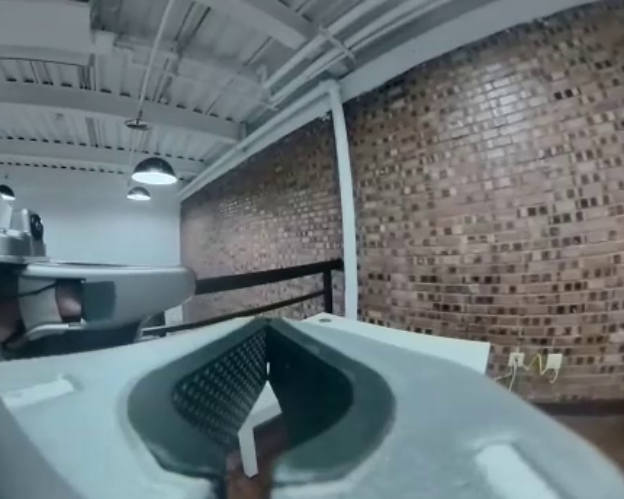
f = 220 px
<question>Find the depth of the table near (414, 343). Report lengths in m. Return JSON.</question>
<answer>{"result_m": 0.81}</answer>
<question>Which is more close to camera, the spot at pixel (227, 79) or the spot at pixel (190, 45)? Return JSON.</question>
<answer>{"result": "spot at pixel (190, 45)"}</answer>
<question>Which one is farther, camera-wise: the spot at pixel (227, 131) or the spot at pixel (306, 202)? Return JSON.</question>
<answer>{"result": "spot at pixel (227, 131)"}</answer>
